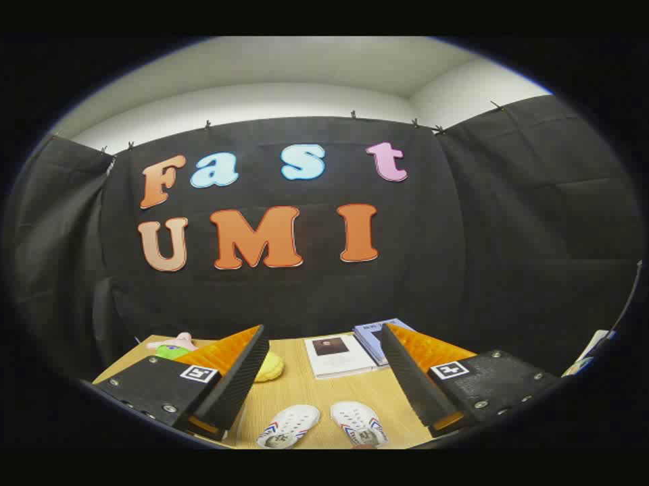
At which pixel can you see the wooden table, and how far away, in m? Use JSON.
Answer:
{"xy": [304, 391], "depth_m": 0.451}

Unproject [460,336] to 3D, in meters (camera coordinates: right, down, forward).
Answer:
(0.693, 0.537, 0.877)

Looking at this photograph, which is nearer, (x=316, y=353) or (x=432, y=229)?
(x=316, y=353)

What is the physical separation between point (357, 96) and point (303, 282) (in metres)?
1.60

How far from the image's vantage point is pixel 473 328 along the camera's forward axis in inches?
32.34

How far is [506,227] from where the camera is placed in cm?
71.9

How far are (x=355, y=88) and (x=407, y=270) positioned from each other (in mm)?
1638

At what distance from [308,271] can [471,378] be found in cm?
79.5

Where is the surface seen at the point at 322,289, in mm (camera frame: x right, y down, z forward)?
(-9, 207, 848)

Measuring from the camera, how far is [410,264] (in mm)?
907

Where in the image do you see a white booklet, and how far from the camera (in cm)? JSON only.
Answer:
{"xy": [337, 356], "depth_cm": 61.6}

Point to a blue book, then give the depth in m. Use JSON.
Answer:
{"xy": [373, 337], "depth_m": 0.645}

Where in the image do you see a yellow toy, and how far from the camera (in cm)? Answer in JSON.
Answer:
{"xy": [268, 368], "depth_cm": 46.3}

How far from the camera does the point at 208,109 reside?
109.9 cm

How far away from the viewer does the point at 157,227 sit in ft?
2.47

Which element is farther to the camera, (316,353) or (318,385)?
(316,353)

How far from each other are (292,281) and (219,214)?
0.41 m

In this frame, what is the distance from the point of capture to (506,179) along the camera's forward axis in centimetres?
69.9

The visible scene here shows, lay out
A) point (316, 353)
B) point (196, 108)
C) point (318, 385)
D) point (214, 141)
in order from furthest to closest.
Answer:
point (196, 108) → point (214, 141) → point (316, 353) → point (318, 385)

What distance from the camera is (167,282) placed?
2.471ft

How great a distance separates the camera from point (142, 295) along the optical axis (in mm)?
730
